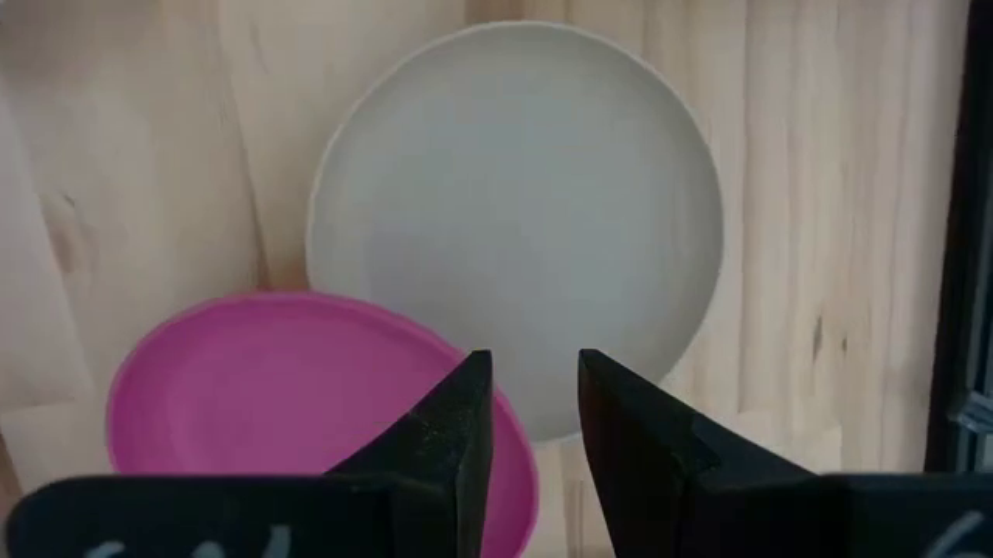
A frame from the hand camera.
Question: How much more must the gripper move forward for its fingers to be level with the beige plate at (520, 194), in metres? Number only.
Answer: 0.161

